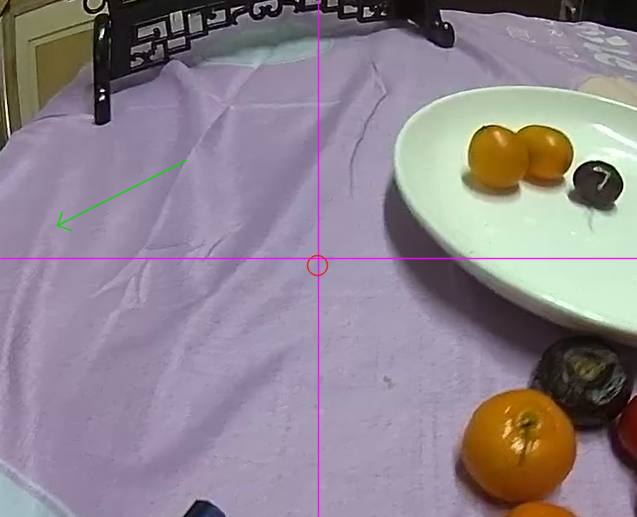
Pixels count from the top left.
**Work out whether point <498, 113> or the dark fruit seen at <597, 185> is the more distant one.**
Point <498, 113>

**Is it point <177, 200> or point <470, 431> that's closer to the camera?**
Point <470, 431>

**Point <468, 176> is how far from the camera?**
~316 millimeters

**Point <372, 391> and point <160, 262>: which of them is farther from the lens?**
Point <160, 262>

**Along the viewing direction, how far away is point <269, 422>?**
~201 millimeters

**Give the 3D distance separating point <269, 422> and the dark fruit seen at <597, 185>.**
~226 millimeters

